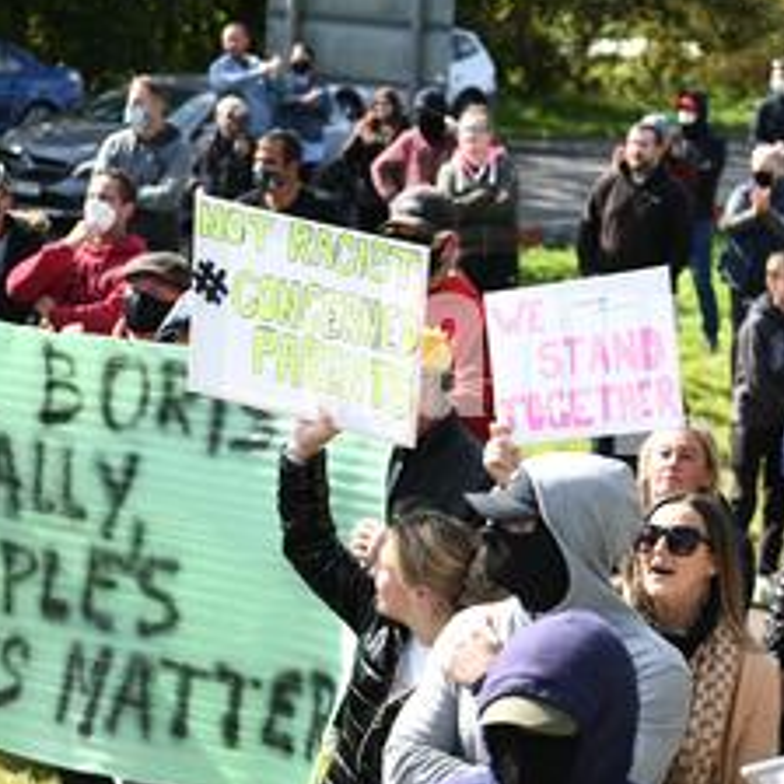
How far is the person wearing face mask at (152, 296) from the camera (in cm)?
984.4
